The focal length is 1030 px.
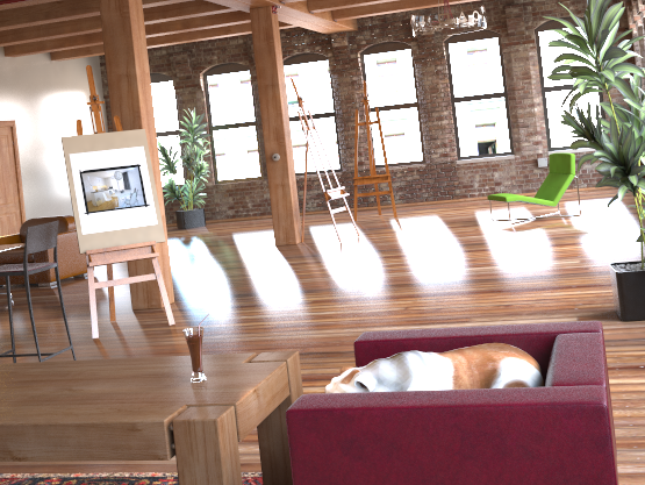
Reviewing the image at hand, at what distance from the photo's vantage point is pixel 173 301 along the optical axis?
931 cm

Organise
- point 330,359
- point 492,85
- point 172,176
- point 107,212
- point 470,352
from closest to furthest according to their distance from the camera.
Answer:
point 470,352, point 330,359, point 107,212, point 492,85, point 172,176

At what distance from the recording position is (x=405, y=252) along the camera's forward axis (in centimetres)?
1123

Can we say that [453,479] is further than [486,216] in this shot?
No

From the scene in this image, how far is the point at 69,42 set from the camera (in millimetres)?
15308

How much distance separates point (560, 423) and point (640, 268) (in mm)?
4046

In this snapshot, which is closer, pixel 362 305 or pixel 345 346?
pixel 345 346

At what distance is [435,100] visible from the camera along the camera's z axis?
17435 mm

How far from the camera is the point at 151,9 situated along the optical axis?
1337 cm

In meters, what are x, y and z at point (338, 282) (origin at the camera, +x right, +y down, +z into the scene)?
(0.14, 0.36, 9.56)

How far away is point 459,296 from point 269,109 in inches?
224

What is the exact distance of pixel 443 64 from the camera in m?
17.4

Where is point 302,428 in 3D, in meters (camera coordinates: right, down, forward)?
(-0.06, 0.51, 2.94)

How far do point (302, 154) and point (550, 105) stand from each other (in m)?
4.31

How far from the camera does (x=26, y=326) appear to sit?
8823 millimetres

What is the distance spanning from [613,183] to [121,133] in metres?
3.88

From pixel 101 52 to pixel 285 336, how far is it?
1084cm

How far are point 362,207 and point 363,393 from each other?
15.0m

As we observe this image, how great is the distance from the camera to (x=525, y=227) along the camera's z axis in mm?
12510

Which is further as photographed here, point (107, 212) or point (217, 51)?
point (217, 51)

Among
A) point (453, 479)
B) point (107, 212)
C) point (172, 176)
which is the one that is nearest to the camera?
point (453, 479)

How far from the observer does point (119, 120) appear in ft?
27.3

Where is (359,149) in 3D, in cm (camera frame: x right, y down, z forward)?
(64, -161, 1785)
